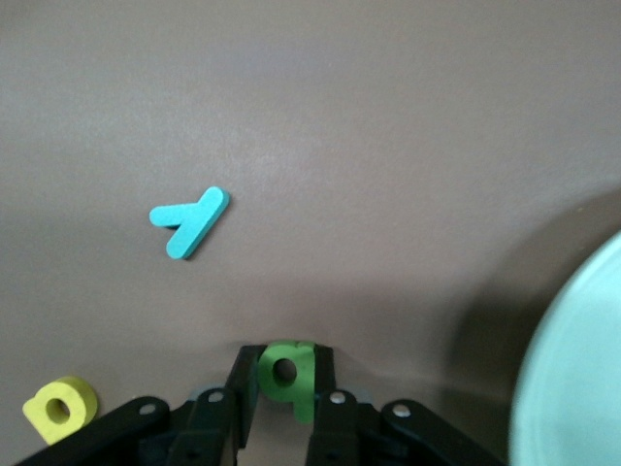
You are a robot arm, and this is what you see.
Q: What distance is point (580,276) from the camera at, in inches?
A: Its depth is about 5.4 in.
Q: Depth reading at point (247,90), in inches?
A: Somewhere near 6.4 in.
Q: Give an estimate of the distance between point (153,398) and point (517,82). Use inches.
A: About 7.1 in, straight-line.
Q: Is point (153,398) nearer the camera than point (517,82), or is it the reverse?
A: Point (153,398), by the look of it.
Q: what is distance of point (17,437) to the camera
Use inches.
A: Maybe 6.7 in.
